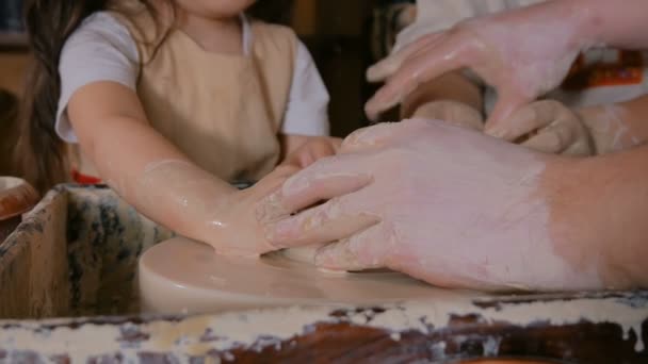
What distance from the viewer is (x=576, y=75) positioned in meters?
1.17

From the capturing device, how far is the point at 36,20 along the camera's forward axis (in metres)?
1.13

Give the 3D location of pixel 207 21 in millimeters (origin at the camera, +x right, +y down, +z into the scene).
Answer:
(-212, -292, 1222)

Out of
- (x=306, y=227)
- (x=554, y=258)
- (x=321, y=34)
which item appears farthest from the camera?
(x=321, y=34)

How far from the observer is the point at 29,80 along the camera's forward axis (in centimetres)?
118

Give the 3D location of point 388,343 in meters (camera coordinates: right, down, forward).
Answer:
(0.04, 0.10, 0.42)

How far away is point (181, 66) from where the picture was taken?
1177 mm

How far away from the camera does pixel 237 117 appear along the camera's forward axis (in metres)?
1.23

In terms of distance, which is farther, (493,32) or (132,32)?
(132,32)

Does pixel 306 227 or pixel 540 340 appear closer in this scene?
pixel 540 340

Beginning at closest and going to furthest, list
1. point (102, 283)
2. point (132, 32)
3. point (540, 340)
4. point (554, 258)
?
point (540, 340)
point (554, 258)
point (102, 283)
point (132, 32)

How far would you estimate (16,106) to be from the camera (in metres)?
2.19

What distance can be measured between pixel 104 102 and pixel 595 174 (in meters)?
0.65

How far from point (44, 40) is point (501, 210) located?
87 cm

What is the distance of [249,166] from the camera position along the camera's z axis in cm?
126

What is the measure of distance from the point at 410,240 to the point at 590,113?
0.53 metres

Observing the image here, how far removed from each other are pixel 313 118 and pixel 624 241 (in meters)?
0.93

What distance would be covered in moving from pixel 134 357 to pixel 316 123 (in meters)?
0.99

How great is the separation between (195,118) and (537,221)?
0.78 metres

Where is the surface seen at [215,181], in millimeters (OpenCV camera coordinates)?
(-119, -1, 741)

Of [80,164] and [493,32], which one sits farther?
[80,164]

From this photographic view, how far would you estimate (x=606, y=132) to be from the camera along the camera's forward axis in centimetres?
95

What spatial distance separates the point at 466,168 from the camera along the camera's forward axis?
0.56m
